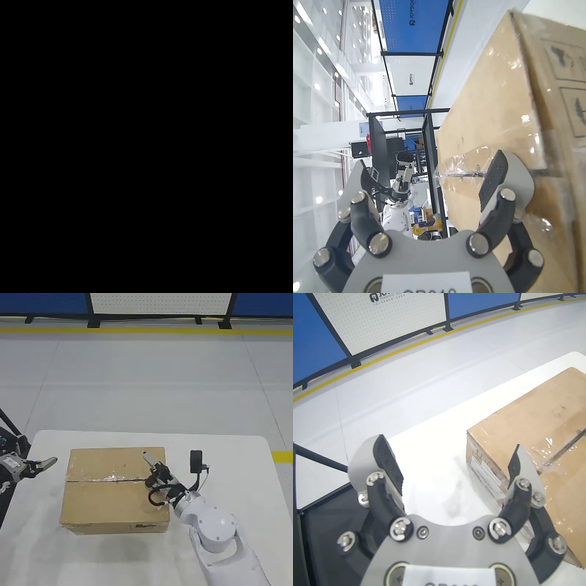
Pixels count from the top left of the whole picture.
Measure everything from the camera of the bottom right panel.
the spot at pixel <383, 323> camera depth: 6 feet
est. distance the spot at pixel <568, 444> to the spot at pixel <332, 399>: 7 feet
direct distance the spot at pixel <479, 384>–the spot at pixel <582, 352>: 5 feet
